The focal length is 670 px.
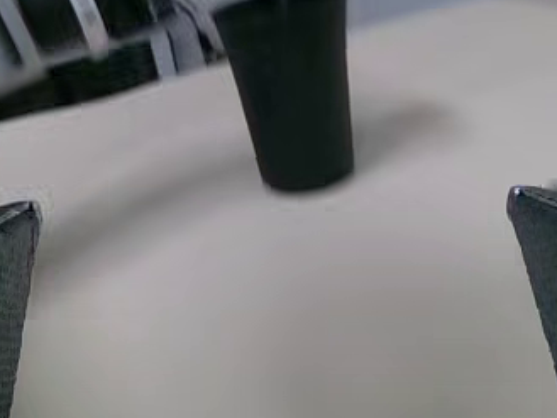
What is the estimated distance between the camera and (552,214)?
9.4 cm

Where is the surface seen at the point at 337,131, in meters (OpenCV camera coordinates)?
(0.037, -0.050, 0.427)

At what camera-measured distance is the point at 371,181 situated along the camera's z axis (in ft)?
1.431

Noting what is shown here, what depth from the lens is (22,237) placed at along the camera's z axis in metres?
0.091

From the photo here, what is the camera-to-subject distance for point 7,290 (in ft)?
0.272

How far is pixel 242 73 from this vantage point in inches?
15.91

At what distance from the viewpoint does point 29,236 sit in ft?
0.309

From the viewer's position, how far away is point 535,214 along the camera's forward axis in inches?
3.86

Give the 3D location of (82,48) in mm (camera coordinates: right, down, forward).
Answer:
(-108, -89, 357)

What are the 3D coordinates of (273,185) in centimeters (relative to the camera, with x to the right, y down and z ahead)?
(-0.4, -1.6, 44.6)

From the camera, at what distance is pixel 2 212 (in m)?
0.088

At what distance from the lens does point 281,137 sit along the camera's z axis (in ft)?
1.382
